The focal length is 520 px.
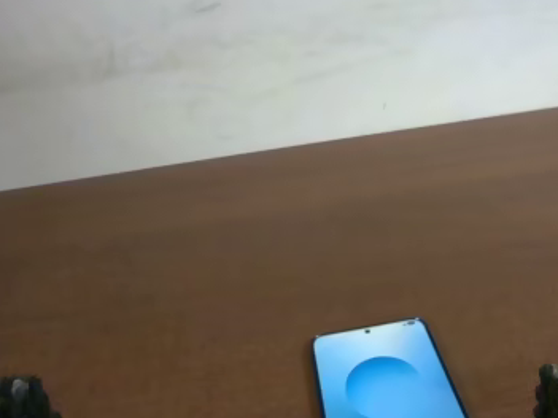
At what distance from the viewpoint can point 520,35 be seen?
56.6 centimetres

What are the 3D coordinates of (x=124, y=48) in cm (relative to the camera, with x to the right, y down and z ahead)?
(-16.5, -17.2, 56.2)

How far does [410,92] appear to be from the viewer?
1.952 feet

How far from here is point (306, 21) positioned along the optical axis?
0.553m

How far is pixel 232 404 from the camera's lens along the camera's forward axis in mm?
305

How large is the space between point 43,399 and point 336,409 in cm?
21.2

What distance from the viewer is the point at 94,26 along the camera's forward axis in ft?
1.803

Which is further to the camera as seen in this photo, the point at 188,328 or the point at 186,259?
the point at 186,259

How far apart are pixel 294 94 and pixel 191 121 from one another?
123 mm

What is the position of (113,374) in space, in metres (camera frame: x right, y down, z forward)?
(-0.109, 0.109, 0.342)

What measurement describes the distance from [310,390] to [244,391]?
4.1 centimetres

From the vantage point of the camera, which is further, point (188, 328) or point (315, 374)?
point (188, 328)

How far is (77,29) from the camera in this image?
551mm

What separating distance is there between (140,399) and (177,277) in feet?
0.408

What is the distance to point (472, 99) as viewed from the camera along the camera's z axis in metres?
0.601

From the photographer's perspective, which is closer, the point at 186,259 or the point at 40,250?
the point at 186,259

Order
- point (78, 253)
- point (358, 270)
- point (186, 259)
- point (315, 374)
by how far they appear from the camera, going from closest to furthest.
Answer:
point (315, 374), point (358, 270), point (186, 259), point (78, 253)

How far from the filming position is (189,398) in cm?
31.4

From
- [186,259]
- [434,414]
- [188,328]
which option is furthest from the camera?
[186,259]

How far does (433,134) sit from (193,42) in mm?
287

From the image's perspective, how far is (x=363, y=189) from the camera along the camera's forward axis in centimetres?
50.5

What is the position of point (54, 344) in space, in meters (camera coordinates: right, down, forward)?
(-0.162, 0.098, 0.378)

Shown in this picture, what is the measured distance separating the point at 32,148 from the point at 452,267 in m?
0.491
